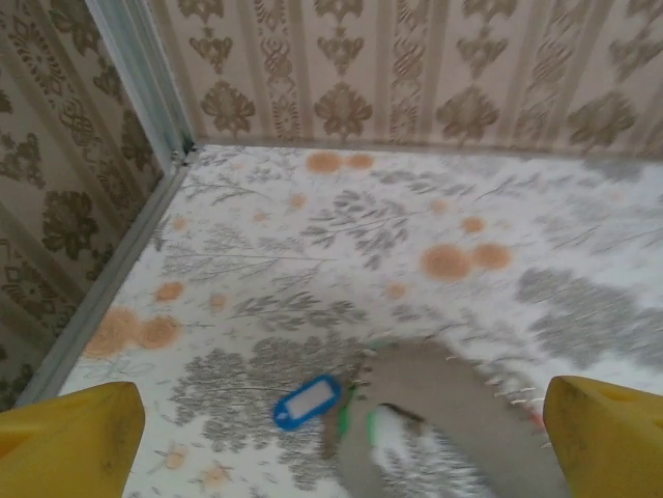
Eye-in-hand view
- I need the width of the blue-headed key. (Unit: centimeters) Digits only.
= 2.2
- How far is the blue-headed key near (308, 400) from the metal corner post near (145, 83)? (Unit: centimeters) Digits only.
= 39.1
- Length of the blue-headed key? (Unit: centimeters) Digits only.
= 5.1
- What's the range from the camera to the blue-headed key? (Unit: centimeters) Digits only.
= 27.4
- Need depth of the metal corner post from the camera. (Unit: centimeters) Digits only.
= 45.1
